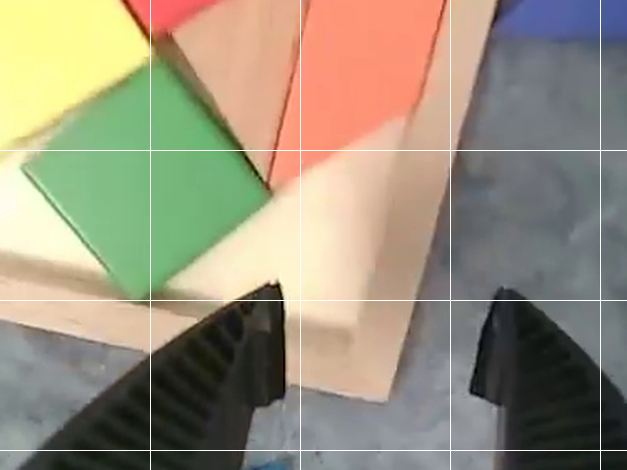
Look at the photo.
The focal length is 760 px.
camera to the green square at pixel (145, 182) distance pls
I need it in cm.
The camera is 15.3 cm from the green square at pixel (145, 182).
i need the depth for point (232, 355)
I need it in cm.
11.1 cm from the camera.
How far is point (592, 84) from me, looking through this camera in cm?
15.6 cm, roughly.
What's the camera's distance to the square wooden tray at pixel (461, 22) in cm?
I'd estimate 14.7 cm.
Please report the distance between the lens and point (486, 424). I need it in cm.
That's 17.2 cm.
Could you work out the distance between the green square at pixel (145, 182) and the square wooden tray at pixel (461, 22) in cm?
~7.1 cm
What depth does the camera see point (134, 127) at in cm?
Estimated at 15.1 cm.
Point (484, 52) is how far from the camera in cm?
Roughly 15.4 cm.
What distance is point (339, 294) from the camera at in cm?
Somewhere near 15.9 cm.
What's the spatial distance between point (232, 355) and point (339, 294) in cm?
About 5.1 cm.
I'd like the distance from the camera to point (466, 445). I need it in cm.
About 17.3 cm from the camera.
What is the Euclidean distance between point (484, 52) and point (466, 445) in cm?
Estimated: 8.7 cm.
